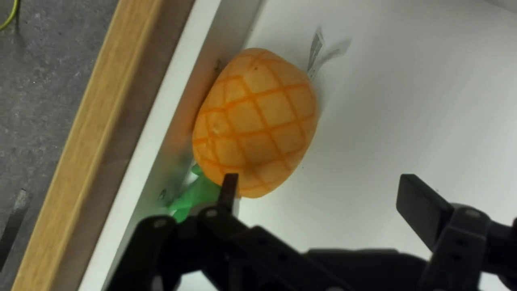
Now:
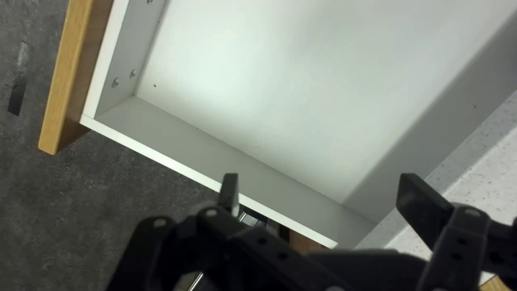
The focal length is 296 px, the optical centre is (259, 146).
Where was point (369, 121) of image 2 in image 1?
out of view
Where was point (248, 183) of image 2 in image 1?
out of view
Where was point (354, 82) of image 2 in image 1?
hidden
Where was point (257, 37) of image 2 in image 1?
[318, 227]
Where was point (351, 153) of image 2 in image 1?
out of view
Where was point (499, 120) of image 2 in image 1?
out of view
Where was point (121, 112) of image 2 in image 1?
out of view
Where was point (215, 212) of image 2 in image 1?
on the gripper
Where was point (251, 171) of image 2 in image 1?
out of view
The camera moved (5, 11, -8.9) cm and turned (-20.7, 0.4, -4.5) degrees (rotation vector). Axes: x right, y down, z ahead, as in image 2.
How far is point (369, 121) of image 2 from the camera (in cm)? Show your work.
Match in image 1: out of view, so can't triangulate
Estimated depth ≈ 39.0 cm
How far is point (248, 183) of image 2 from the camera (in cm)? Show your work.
Match in image 1: out of view, so can't triangulate
Estimated depth ≈ 37.2 cm
